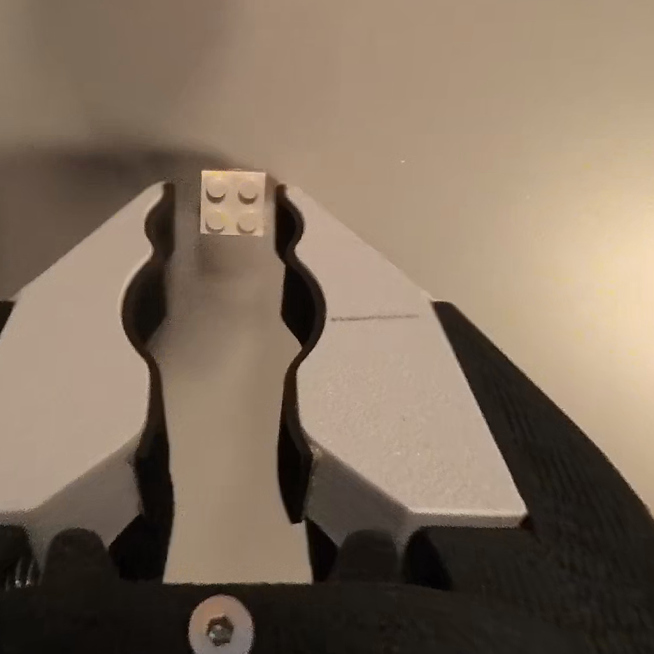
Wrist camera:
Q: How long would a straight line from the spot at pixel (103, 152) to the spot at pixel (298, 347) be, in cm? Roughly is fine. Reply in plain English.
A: Straight-line distance, the spot at pixel (103, 152) to the spot at pixel (298, 347): 8 cm.
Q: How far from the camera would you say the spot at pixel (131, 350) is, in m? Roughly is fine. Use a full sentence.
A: From the lens, the spot at pixel (131, 350) is about 0.08 m away.
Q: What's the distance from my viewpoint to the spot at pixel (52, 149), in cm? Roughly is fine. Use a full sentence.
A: Seen from the camera, the spot at pixel (52, 149) lies at a depth of 14 cm.
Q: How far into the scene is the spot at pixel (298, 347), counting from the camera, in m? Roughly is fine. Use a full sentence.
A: Seen from the camera, the spot at pixel (298, 347) lies at a depth of 0.17 m.
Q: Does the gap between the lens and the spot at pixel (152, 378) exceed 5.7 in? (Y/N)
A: N
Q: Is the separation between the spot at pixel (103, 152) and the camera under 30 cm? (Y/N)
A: Y
